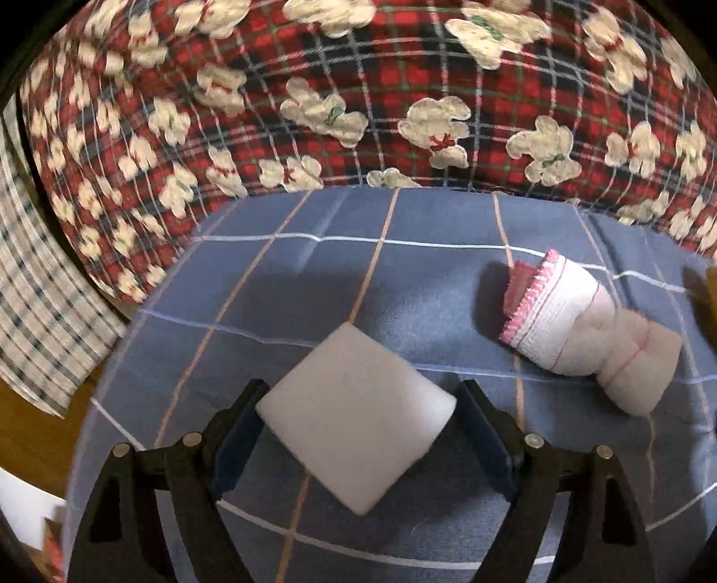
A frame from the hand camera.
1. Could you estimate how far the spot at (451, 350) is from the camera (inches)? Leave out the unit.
5.3
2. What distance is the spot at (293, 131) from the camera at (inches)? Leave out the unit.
8.5
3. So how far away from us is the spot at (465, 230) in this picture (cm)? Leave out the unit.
19.4
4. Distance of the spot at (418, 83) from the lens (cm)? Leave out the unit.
15.0
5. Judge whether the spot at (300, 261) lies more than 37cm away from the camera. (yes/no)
No.
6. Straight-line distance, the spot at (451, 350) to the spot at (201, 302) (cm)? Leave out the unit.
17.4
